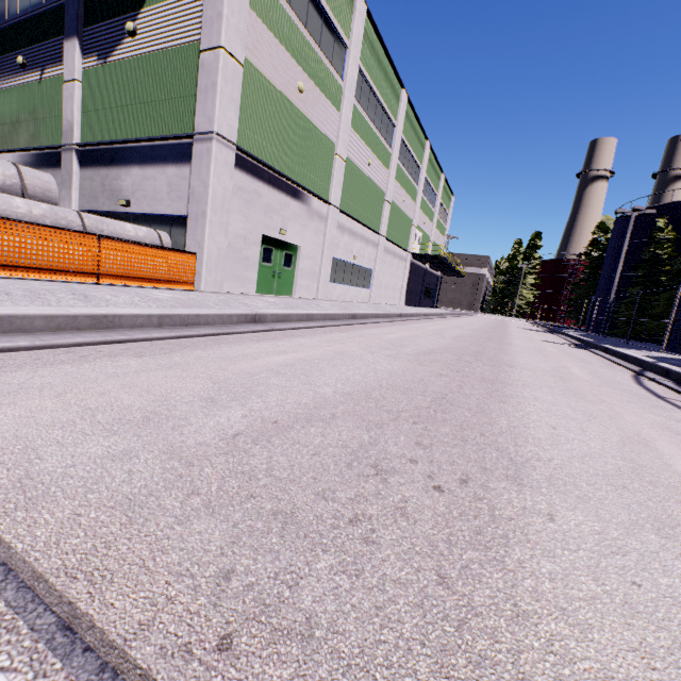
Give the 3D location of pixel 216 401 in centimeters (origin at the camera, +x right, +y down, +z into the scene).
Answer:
(-90, 44, 247)

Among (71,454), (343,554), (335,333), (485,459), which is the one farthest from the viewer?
(335,333)

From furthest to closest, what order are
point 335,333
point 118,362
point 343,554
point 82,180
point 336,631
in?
1. point 82,180
2. point 335,333
3. point 118,362
4. point 343,554
5. point 336,631

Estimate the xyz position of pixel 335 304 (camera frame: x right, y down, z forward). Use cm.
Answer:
(-24, -178, 1705)

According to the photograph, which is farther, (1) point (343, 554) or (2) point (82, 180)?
(2) point (82, 180)

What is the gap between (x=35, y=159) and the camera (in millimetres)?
16000

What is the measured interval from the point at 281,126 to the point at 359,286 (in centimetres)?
1202

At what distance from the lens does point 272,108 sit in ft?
43.3

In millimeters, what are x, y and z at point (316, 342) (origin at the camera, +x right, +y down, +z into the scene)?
(-399, 27, 5680)

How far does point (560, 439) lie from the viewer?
8.92 feet

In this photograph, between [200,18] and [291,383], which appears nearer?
[291,383]

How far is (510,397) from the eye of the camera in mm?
3855

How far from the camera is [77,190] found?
14625 millimetres

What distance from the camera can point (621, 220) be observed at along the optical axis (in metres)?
34.7

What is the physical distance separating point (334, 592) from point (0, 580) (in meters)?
1.14

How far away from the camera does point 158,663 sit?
2.65 ft

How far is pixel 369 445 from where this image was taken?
2129 millimetres

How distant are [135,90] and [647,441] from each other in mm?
17418

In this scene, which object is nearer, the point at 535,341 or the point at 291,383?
the point at 291,383

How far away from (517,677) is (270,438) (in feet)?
4.79

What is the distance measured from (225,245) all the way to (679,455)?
40.7 feet

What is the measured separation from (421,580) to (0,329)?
402 cm

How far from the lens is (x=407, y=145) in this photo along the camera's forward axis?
26.9 m
